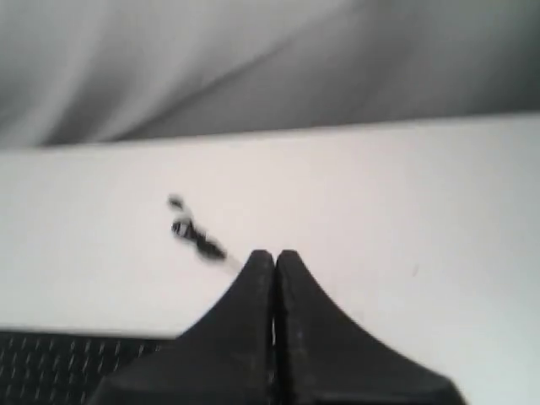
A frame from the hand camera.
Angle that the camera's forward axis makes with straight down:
48°
